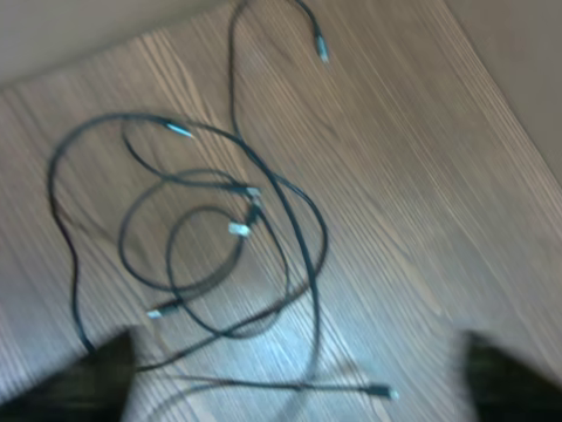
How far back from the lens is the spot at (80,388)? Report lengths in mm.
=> 68mm.
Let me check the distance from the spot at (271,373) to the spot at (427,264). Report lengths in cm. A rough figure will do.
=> 23cm.
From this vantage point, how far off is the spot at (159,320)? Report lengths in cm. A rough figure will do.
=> 41cm.
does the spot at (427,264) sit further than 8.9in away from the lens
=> Yes.
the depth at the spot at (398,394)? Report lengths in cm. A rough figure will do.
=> 43cm.
